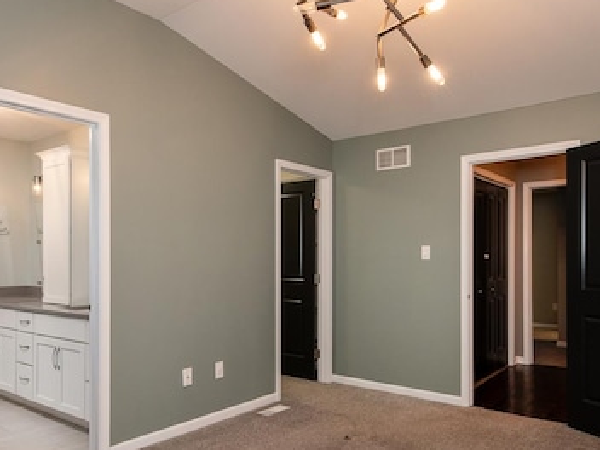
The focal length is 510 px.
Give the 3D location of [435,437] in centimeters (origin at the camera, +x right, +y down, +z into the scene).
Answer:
(94, 147, 343)

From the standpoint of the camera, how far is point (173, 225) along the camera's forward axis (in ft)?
11.8

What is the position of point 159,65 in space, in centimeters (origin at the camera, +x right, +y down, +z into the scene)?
(-95, -107, 359)

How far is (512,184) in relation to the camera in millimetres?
5887

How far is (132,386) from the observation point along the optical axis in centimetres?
330

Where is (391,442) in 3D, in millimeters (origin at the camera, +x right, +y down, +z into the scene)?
(619, 1468, 3350)

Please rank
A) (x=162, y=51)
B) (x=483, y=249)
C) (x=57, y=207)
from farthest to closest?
(x=483, y=249) > (x=57, y=207) > (x=162, y=51)

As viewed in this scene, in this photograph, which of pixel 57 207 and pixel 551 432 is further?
pixel 57 207

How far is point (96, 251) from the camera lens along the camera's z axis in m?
3.20

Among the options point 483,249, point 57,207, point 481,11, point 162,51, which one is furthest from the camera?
point 483,249

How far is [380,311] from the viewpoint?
4.73 meters

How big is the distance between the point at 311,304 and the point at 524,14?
3.10 meters

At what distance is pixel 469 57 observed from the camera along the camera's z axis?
3.53 meters

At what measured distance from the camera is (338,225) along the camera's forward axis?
200 inches

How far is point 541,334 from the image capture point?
789 centimetres

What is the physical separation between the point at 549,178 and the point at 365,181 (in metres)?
2.39

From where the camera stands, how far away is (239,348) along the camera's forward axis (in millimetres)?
4048

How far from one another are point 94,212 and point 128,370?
1.03 meters

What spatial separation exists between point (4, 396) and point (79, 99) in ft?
9.64

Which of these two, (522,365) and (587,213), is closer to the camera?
(587,213)

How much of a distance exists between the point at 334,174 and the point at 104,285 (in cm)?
262

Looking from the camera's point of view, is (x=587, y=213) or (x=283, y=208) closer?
(x=587, y=213)

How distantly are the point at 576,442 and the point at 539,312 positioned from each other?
212 inches
